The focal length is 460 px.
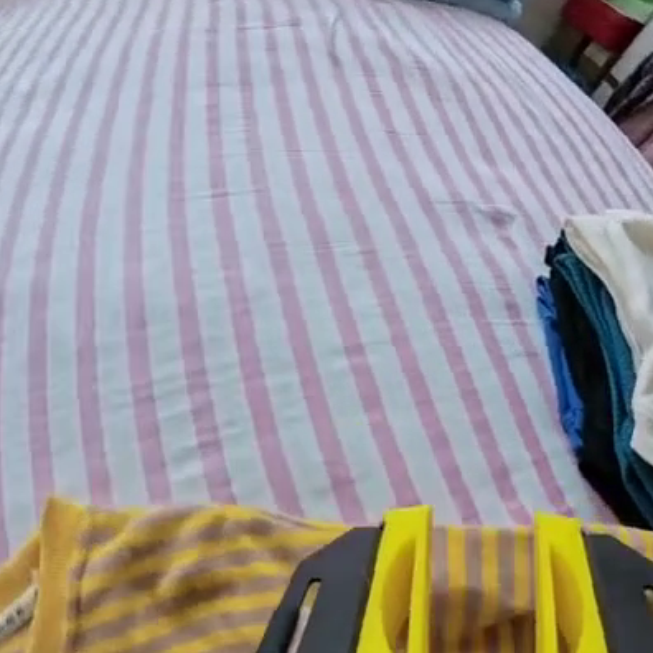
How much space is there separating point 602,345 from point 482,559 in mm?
148

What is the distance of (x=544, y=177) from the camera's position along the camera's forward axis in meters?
0.393

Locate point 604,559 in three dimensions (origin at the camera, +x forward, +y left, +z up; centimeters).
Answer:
(7.6, -5.8, -4.6)

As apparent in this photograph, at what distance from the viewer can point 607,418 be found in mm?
217

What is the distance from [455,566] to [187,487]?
0.124 meters

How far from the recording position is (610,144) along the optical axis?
1.514 ft

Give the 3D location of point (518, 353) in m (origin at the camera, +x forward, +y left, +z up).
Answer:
(0.267, -0.114, -0.012)

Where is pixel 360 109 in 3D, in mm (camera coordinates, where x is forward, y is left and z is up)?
(402, -18, 189)

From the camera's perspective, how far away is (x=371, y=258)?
0.966 feet

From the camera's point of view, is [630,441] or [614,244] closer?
[630,441]

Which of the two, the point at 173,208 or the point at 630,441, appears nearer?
the point at 630,441

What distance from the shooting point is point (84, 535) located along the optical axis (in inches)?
6.79

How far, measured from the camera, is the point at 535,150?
0.417 meters

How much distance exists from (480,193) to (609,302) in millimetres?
152

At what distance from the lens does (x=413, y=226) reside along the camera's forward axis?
0.318 metres

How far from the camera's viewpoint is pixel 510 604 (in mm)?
154

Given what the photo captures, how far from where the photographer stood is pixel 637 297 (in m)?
0.213

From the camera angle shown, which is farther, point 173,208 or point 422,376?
point 173,208

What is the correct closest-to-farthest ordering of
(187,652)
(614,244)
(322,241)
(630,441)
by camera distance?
(187,652) < (630,441) < (614,244) < (322,241)

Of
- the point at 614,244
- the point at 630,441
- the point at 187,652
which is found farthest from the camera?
the point at 614,244

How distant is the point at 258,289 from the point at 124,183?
139 mm

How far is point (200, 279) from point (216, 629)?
181 mm

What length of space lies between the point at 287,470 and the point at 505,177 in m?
0.305
